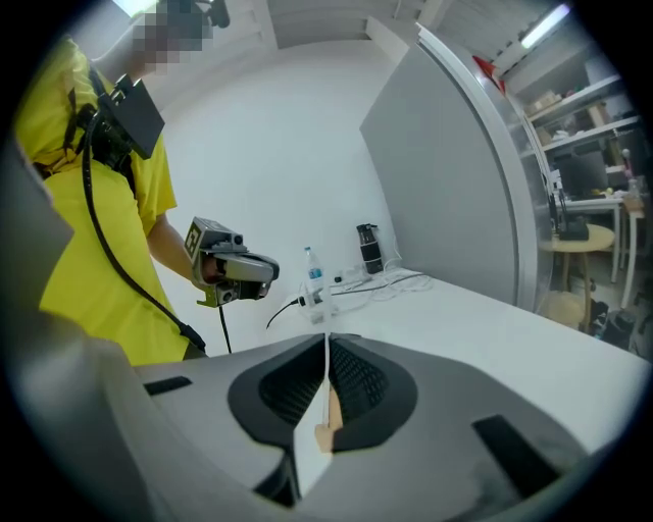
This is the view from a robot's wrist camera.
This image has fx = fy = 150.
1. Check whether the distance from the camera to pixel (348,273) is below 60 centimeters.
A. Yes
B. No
B.
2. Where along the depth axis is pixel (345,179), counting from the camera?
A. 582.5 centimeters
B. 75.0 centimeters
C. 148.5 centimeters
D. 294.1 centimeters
B.
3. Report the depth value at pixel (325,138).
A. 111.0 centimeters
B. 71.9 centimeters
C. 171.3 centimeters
B.
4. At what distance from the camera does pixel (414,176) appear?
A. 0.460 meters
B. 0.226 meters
A.
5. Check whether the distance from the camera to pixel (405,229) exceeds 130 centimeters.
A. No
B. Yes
A.
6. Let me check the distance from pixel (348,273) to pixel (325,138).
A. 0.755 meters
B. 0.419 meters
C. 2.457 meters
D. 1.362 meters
A.
